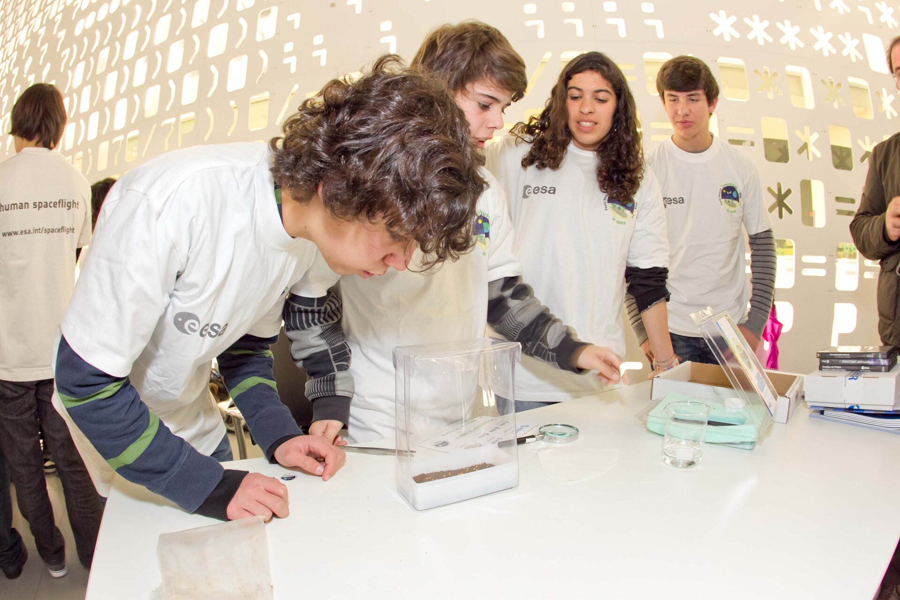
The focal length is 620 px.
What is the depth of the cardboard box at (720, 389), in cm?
121.3
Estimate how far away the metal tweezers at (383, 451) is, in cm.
93.7
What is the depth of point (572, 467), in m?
0.898
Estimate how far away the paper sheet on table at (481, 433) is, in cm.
82.2
